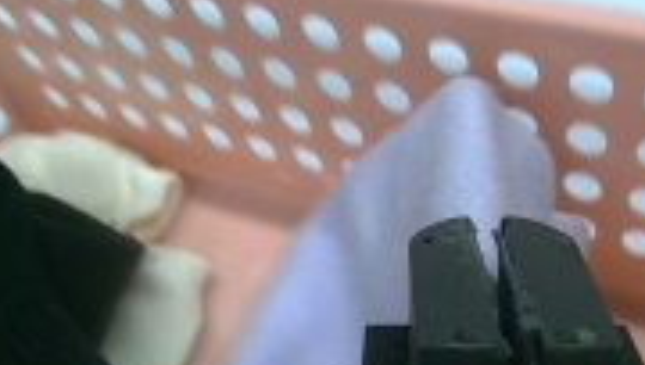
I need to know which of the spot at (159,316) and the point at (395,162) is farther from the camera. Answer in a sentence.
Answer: In this photo, of the spot at (159,316) and the point at (395,162), the more distant one is the spot at (159,316).
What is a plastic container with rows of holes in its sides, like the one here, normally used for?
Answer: It is normally used for holding or carrying things such as laundry.
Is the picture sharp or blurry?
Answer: Rather blurry and low-resolution.
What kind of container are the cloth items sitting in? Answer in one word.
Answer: Basket
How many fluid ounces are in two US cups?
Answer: There are 16 US fluid ounces in two US cups.
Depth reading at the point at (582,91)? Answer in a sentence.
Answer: From the viewpoint of this photo, the point at (582,91) is 14.9 centimeters away.
